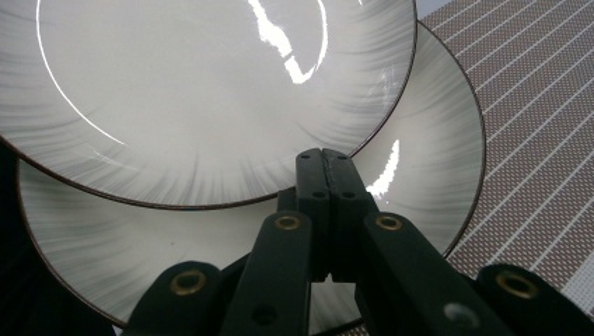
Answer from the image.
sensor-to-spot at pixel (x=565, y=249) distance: 0.13 metres
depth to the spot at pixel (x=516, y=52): 0.19 metres
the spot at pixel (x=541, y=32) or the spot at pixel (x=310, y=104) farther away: the spot at pixel (x=541, y=32)
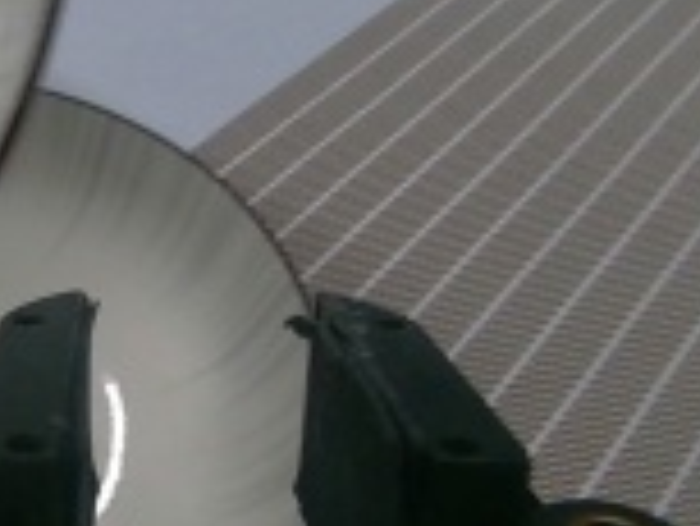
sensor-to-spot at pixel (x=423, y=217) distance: 0.26 metres
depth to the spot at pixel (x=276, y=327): 0.18 metres
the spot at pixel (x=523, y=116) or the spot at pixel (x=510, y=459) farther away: the spot at pixel (x=523, y=116)
